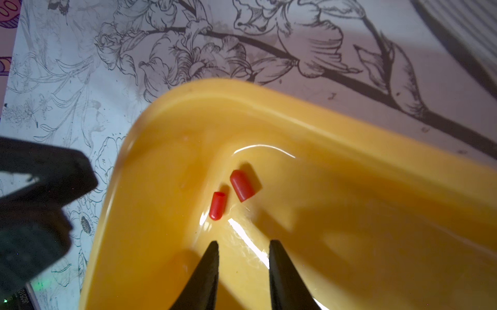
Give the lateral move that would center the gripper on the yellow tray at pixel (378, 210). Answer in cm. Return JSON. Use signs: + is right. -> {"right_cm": 6.6}
